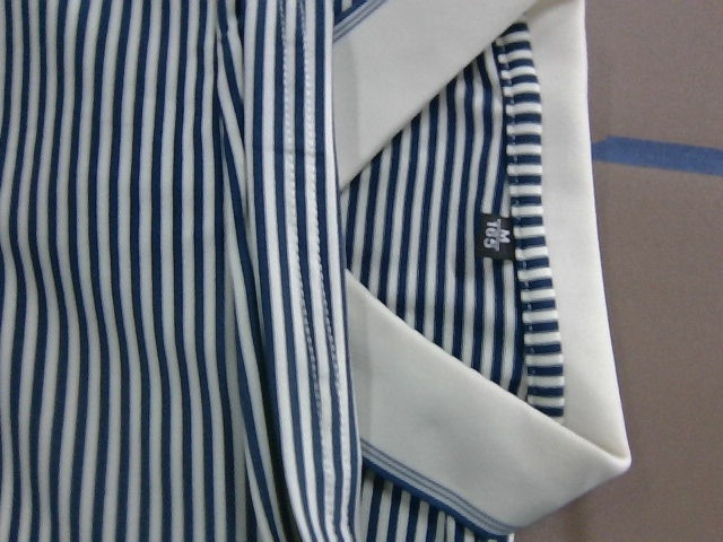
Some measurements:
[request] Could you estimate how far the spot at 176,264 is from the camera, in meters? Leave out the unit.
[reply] 0.158
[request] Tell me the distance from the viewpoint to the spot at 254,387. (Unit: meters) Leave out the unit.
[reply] 0.149
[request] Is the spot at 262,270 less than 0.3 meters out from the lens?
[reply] Yep
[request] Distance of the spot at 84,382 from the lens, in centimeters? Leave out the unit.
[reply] 15.5
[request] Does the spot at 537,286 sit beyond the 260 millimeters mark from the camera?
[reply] Nope
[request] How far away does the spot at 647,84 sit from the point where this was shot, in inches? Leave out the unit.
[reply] 7.3
